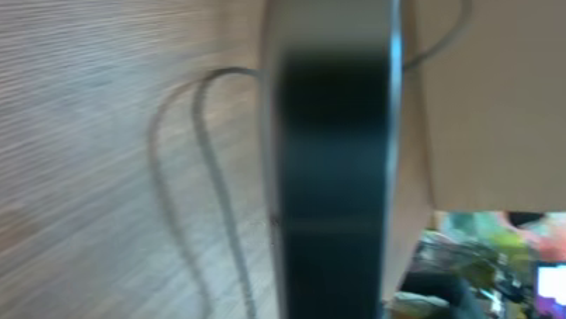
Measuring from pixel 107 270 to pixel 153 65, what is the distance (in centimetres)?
12.8

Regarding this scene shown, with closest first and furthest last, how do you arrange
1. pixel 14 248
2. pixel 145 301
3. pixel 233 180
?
pixel 14 248
pixel 145 301
pixel 233 180

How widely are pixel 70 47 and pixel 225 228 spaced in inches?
6.46

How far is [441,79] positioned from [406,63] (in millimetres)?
99

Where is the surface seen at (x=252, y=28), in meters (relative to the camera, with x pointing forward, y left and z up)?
(0.390, 0.024, 0.107)

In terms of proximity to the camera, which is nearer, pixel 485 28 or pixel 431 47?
pixel 485 28

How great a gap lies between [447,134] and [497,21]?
220mm

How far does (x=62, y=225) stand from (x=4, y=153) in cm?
4.5

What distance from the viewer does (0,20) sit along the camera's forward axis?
0.747 feet

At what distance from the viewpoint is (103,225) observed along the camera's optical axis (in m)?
0.267

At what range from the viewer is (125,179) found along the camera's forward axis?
0.921 feet

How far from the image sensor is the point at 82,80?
0.854 feet

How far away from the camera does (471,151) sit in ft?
2.777

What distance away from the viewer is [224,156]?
1.170 ft

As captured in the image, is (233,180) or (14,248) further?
(233,180)

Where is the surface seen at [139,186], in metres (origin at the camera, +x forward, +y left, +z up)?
(0.289, 0.086, -0.017)

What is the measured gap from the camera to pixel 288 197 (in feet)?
0.146

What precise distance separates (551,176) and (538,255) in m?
1.646

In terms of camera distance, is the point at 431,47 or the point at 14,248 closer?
the point at 14,248

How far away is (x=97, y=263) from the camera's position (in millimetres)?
264

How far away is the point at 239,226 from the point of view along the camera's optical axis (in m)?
0.372

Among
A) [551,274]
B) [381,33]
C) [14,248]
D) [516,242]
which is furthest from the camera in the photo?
[516,242]

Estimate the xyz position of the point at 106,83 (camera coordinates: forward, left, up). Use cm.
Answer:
(27.3, 9.8, 4.2)
